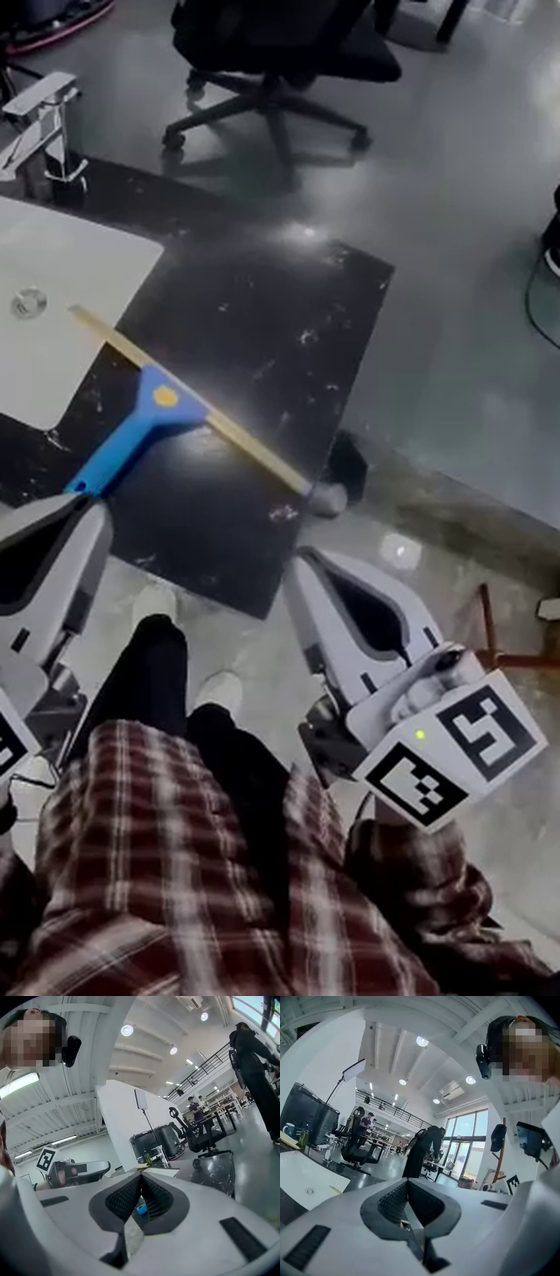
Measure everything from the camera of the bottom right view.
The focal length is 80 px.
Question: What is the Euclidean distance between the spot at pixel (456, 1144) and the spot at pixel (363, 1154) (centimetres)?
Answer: Approx. 536.2 cm.

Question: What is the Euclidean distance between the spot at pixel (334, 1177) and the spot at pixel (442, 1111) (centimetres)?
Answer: Approx. 721.7 cm.

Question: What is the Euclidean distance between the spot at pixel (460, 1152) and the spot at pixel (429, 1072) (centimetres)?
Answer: Approx. 548.1 cm.

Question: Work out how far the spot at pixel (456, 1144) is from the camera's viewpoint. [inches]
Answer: Approx. 210.2 in.

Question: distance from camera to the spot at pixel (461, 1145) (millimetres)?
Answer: Approx. 4975 mm.

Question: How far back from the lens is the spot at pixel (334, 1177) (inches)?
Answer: Approx. 10.5 in.

